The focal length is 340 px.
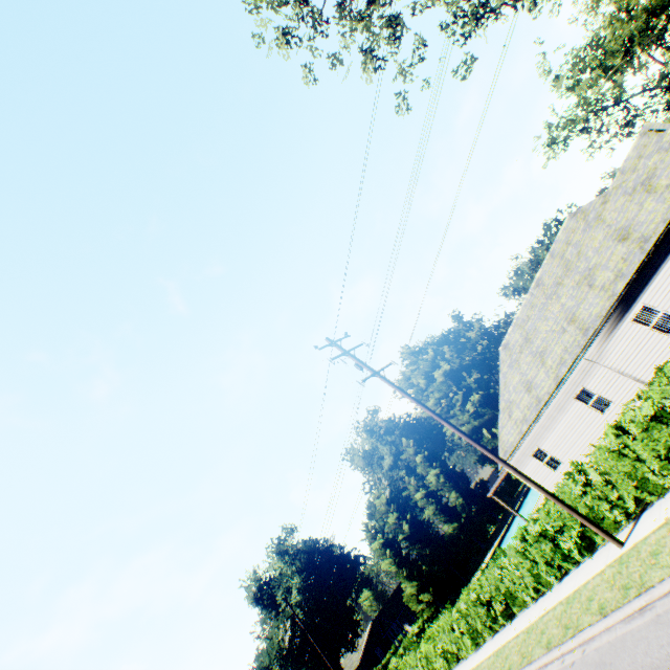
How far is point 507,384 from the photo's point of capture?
77.4 feet

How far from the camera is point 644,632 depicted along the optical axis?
659cm

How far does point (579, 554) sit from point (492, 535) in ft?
122

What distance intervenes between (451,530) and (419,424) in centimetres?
2458

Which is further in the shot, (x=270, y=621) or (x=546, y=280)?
(x=270, y=621)

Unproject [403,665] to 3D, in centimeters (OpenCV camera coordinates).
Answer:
(457, 2203, 2234)

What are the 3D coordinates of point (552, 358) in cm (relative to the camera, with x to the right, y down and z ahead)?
(1248, 135, 1925)

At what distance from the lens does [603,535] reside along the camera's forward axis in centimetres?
950

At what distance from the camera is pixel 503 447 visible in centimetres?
2272

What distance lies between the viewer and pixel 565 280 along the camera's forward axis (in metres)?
19.3

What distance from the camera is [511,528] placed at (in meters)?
35.9

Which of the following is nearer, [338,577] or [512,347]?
[512,347]

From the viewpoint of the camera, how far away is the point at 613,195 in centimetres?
1675

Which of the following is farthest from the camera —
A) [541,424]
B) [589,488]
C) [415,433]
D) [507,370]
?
[415,433]

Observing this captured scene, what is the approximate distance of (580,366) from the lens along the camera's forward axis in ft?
57.8

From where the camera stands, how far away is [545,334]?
20.2 m

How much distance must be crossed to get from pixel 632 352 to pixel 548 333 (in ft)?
14.6

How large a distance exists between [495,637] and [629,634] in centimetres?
1058

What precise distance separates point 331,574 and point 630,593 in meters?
52.7

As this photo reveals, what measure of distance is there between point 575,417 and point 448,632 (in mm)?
13261

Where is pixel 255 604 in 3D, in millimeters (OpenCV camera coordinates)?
(-11539, 39354, 48906)

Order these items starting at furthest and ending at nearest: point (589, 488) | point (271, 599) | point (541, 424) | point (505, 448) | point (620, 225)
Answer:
1. point (271, 599)
2. point (505, 448)
3. point (541, 424)
4. point (620, 225)
5. point (589, 488)
